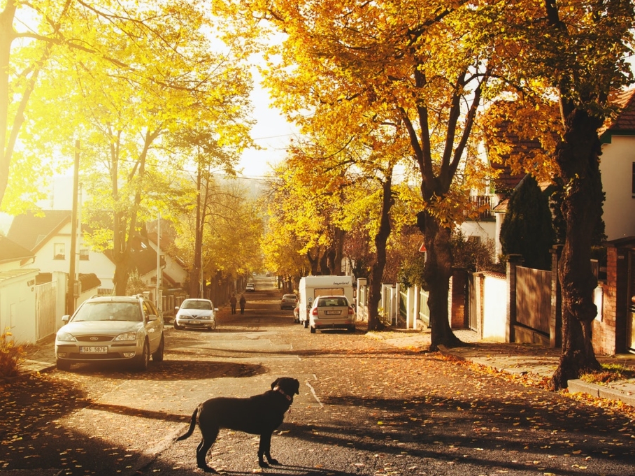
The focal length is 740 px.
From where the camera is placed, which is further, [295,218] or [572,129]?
[295,218]

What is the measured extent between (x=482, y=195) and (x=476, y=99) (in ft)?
49.1

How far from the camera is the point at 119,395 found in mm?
11619

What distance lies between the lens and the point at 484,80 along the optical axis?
54.0 ft

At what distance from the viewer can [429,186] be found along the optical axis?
19054 mm

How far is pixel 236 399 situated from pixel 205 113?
9.26m

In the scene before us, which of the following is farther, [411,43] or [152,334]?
[152,334]

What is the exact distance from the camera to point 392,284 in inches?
1749

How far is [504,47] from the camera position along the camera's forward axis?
11054 mm

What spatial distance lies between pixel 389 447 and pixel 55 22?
10.5 m

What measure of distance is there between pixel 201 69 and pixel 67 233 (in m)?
44.4

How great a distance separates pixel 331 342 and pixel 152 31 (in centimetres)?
1489

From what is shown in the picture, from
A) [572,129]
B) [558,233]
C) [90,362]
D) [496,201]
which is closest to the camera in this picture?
[572,129]

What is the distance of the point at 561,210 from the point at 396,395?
412 cm

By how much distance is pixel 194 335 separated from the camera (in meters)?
31.4

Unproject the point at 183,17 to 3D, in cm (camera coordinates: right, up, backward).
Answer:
(-255, 420, -1389)

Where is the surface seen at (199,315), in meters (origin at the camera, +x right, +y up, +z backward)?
(-5.71, -3.75, -35.57)

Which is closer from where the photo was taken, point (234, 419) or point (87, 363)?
point (234, 419)

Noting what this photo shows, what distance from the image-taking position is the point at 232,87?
14474 mm

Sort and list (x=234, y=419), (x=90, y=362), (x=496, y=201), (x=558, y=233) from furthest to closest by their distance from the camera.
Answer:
(x=496, y=201) > (x=558, y=233) > (x=90, y=362) > (x=234, y=419)

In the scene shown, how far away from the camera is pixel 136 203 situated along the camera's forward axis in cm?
3313

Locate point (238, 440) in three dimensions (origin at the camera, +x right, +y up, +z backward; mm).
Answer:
(-820, -2100, -7671)

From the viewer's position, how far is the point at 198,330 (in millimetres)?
36011
